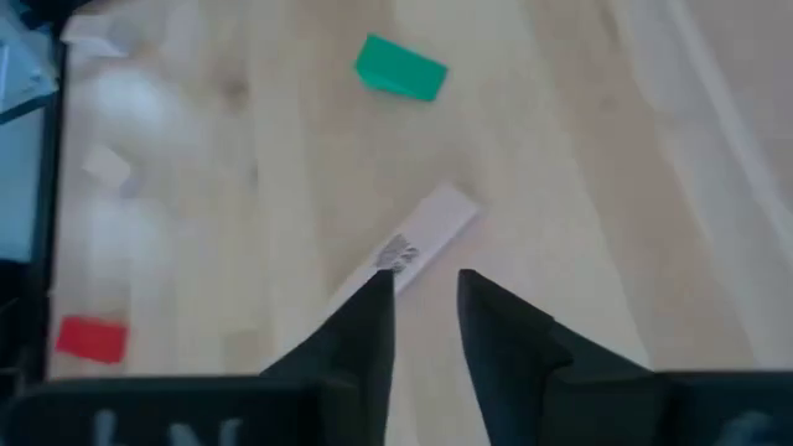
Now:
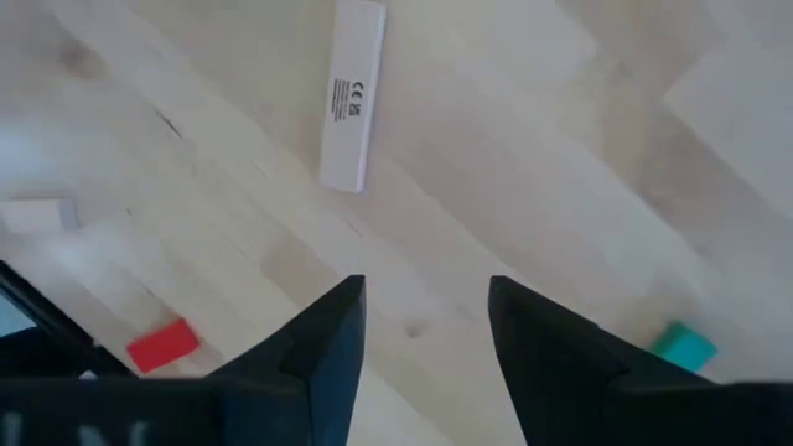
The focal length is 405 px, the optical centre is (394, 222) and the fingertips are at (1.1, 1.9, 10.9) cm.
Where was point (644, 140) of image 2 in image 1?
out of view
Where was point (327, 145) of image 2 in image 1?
[353, 280]
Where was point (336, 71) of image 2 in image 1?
[405, 228]
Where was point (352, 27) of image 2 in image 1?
[442, 206]
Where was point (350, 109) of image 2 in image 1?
[393, 265]
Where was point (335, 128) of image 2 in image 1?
[369, 271]
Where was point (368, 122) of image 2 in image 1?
[404, 284]
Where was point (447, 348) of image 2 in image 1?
out of view
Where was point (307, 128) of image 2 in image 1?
[350, 254]
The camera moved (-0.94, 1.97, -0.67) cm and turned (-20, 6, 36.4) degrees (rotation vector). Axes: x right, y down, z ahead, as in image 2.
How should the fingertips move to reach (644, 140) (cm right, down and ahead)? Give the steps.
Same point in image 1: out of view, so can't triangulate
Estimated depth: about 25.3 cm
Right of the camera: about 15.9 cm
Down from the camera: about -5.2 cm
Offset = (right, down, depth) - fingertips = (15.9, -5.2, 25.3) - (1.1, 1.9, 10.9) = (14.8, -7.1, 14.4) cm
Between the fingers? no
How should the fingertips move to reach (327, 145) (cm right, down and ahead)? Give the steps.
Same point in image 1: (353, 280)
Lens distortion: small
Corrected for the turn = (353, 280) rotated by (20, -6, -36.4) degrees = (311, 173)
Shift in y = 173 - 145 = 28 px
Pixels from centre = 173 - 222 = -49 px
Depth = (focal length * move down - pixels from centre * move ahead) / shift = (405 * 1.97 - (-49) * (-0.67)) / 28 = (797.85 - 32.83) / 28 = 765.02 / 28 = 27.3 cm
Right of the camera = (x - centre x) * depth / focal length = (327 - 394) * 27.3 / 405 = -4.5 cm
Down from the camera = (y - centre y) * depth / focal length = (145 - 222) * 27.3 / 405 = -5.2 cm
Offset = (right, down, depth) - fingertips = (-4.5, -5.2, 27.3) - (1.1, 1.9, 10.9) = (-5.6, -7.1, 16.4) cm
Between the fingers? no
